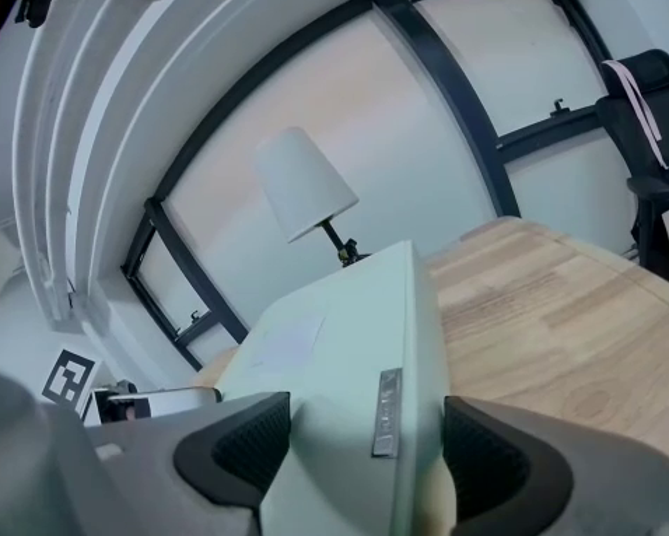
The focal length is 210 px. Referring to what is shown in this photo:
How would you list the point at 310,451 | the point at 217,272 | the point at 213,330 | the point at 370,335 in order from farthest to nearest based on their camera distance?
the point at 213,330
the point at 217,272
the point at 370,335
the point at 310,451

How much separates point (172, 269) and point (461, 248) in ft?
5.826

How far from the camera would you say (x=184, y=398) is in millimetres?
145

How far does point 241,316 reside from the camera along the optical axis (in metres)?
1.354

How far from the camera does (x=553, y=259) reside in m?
0.216

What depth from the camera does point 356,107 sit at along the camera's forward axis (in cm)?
76.7

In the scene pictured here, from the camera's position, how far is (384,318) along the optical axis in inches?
4.26

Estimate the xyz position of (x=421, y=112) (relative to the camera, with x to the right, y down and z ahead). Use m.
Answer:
(0.314, -0.618, 0.700)

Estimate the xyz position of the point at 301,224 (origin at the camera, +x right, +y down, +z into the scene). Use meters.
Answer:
(-0.052, -0.068, 0.335)

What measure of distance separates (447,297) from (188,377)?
7.734 ft

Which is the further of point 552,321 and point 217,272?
point 217,272

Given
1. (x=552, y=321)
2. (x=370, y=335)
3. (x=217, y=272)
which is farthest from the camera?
(x=217, y=272)

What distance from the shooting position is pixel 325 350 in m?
0.116

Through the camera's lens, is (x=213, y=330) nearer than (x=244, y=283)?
No

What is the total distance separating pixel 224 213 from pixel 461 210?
1.159 meters

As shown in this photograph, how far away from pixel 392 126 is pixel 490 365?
88.9cm

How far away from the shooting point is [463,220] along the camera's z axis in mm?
782

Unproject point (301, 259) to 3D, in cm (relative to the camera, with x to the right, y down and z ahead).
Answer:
(-16.5, -4.3, 107.2)

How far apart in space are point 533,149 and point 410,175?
0.518m

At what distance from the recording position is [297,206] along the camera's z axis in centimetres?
33.2

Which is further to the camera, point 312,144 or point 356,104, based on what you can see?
point 356,104

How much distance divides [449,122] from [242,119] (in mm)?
915

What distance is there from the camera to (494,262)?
0.310 m
